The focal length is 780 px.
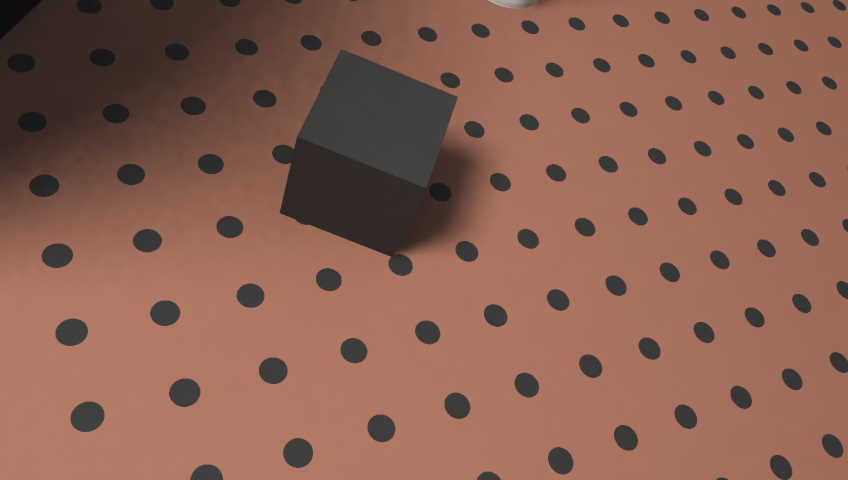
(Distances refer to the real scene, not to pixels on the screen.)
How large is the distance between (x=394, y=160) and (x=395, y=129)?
0.015 m

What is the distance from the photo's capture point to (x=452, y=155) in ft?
1.197

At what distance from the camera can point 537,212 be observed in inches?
14.21

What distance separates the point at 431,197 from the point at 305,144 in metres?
0.081

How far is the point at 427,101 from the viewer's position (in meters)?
0.308

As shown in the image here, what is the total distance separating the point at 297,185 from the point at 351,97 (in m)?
0.040

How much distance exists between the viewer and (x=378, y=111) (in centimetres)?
29.8

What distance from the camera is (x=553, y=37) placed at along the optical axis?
1.415 feet

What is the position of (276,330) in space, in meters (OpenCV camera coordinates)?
(-0.056, 0.034, 0.294)

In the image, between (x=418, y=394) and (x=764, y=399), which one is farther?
(x=764, y=399)

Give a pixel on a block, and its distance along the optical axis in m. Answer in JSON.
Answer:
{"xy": [366, 153], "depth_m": 0.286}

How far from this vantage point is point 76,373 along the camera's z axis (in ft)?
0.871

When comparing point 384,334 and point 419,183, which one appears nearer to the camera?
point 419,183

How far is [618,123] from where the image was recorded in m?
0.409

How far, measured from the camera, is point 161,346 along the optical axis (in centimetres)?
27.8

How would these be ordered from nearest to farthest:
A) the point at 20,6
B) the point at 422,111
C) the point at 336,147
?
1. the point at 336,147
2. the point at 422,111
3. the point at 20,6

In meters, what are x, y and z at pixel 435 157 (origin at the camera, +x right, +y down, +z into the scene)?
(0.004, -0.031, 0.294)

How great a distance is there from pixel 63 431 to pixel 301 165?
12.2cm
